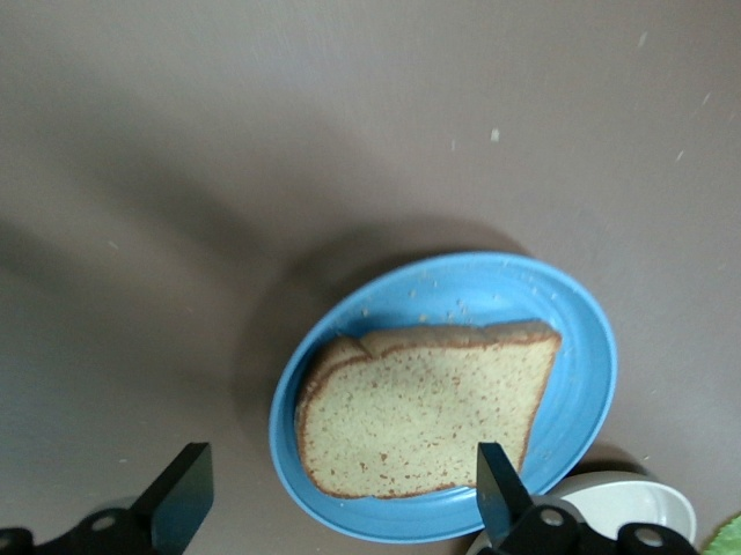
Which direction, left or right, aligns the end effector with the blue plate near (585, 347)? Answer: Right
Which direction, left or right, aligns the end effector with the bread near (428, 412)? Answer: Right
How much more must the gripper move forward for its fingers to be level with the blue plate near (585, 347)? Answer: 9.3 cm
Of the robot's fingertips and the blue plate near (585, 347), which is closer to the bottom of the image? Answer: The robot's fingertips
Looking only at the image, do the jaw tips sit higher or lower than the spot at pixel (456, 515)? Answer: Higher
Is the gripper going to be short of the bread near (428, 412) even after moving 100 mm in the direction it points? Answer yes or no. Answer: No
